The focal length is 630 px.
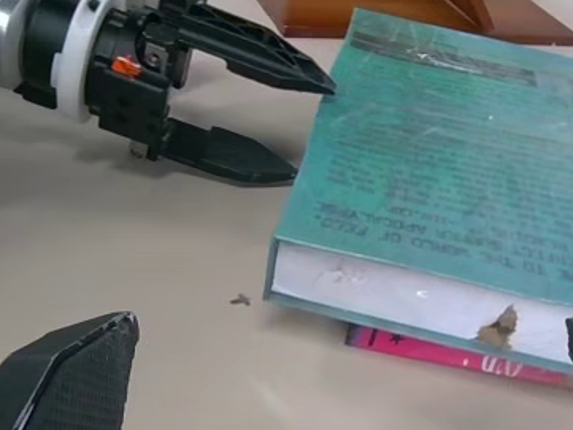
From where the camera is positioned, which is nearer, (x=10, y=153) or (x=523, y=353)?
(x=523, y=353)

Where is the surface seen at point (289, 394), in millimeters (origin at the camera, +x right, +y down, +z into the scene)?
(1, 66, 227)

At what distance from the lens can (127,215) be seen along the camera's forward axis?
0.29 m

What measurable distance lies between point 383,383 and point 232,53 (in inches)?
6.18

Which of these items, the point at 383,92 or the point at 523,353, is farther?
the point at 383,92

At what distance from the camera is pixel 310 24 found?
1.547ft

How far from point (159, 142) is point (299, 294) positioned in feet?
0.38

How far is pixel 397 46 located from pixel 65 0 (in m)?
0.18

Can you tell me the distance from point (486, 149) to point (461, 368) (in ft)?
0.34

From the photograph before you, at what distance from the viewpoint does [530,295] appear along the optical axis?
0.21 metres

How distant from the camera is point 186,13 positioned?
288 mm

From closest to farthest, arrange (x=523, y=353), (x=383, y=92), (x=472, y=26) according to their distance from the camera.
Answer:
(x=523, y=353) → (x=383, y=92) → (x=472, y=26)

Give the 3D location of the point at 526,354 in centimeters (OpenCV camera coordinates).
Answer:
(8.8, 5.1, 22.6)

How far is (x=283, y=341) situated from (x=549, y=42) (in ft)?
1.37

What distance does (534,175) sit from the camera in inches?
10.88

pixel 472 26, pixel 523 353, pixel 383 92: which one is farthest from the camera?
pixel 472 26

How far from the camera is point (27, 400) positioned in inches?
2.63

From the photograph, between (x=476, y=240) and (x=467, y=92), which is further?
(x=467, y=92)

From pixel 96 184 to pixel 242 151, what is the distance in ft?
0.25

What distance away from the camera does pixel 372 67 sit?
337mm

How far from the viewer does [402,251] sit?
22.4cm

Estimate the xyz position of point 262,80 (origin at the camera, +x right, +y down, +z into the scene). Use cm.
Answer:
(-1.1, -6.1, 29.3)

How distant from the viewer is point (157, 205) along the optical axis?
0.998 feet
